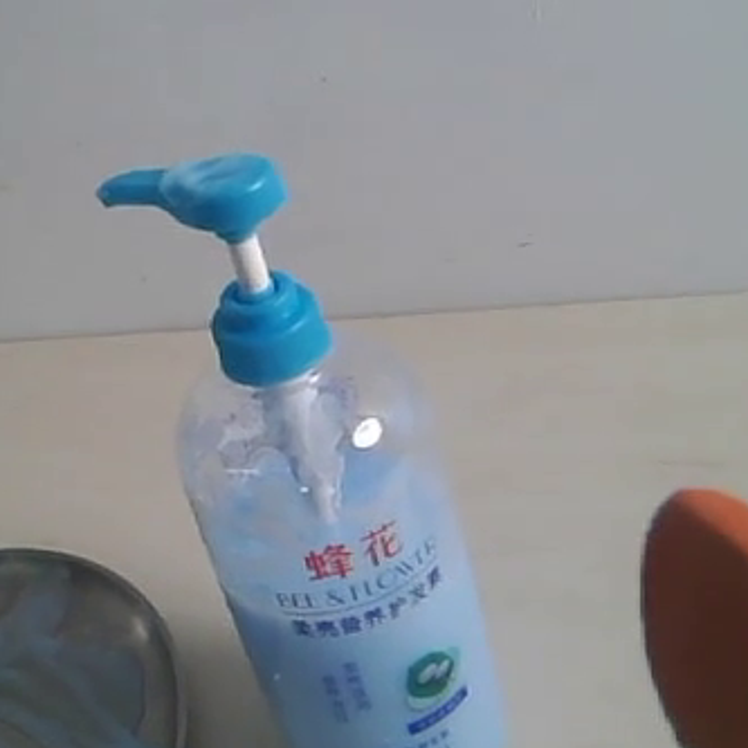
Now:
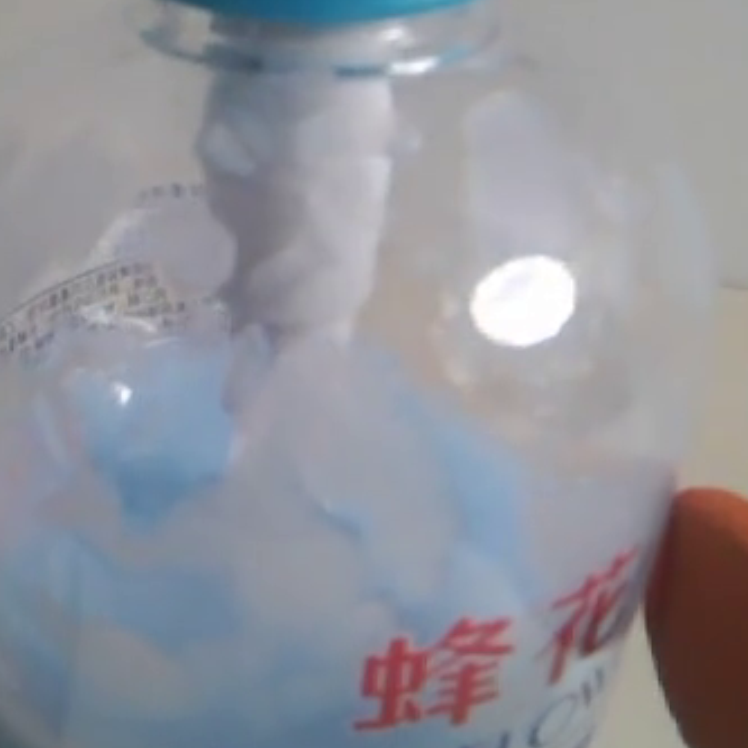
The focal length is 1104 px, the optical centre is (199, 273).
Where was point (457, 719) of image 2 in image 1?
[342, 576]
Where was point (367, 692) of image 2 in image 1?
[308, 568]
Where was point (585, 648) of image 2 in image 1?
[376, 547]
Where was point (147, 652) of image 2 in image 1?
[255, 571]
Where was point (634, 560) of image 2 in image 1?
[384, 520]
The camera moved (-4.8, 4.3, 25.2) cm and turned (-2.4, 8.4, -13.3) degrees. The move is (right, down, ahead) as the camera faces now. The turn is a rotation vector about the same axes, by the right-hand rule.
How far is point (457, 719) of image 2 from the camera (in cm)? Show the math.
Match in image 1: (342, 576)
Lens distortion: small
Without the rotation = (342, 576) rotated by (2.4, -8.4, 13.3) degrees = (113, 532)
Parallax in x = 113 − 457 = -344 px
Pixels from centre = 113 − 199 = -86 px
Depth = (focal length × move right − pixels from centre × move ahead) / parallax = (1104 × (-4.8) − (-86) × 25.2) / (-344) = (-5299.2 − (-2167.2)) / (-344) = -3132 / (-344) = 9.1 cm
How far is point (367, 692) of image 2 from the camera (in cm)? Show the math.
Match in image 1: (308, 568)
Lens distortion: small
Without the rotation = (308, 568) rotated by (2.4, -8.4, 13.3) degrees = (82, 518)
Parallax in x = 82 − 367 = -285 px
Pixels from centre = 82 − 199 = -117 px
Depth = (focal length × move right − pixels from centre × move ahead) / parallax = (1104 × (-4.8) − (-117) × 25.2) / (-285) = (-5299.2 − (-2948.4)) / (-285) = -2350.8 / (-285) = 8.2 cm
